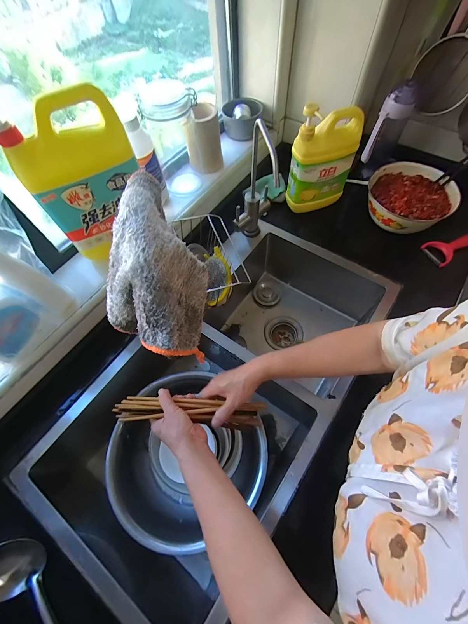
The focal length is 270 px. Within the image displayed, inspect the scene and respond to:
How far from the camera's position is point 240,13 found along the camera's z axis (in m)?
0.649

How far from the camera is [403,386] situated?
0.328 m

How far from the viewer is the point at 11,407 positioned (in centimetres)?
53.7

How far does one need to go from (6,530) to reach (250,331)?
658 mm

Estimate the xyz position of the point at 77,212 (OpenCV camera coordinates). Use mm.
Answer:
(-268, -170, 457)

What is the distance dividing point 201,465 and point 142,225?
0.327 metres

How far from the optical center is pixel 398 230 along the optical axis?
2.117ft

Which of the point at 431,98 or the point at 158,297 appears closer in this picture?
the point at 158,297

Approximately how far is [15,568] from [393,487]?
543 millimetres

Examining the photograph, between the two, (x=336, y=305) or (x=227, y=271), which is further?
(x=336, y=305)

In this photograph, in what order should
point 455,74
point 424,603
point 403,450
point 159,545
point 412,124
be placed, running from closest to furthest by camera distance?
point 424,603 < point 403,450 < point 159,545 < point 455,74 < point 412,124

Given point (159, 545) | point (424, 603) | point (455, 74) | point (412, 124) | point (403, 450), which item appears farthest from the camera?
point (412, 124)

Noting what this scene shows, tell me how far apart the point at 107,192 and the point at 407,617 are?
0.606 metres

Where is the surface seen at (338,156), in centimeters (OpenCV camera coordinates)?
(23.4, -35.0, 59.9)

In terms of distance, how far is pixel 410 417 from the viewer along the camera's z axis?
283 mm

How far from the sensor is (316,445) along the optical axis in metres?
0.480

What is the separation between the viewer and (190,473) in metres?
0.373

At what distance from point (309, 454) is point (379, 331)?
0.250 metres

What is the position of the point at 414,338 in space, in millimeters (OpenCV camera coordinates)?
(225, 33, 331)

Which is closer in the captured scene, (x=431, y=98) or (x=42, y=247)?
(x=42, y=247)

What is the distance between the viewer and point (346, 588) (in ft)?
0.891

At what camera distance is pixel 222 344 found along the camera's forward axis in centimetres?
57.1

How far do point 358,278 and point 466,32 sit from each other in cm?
51.9
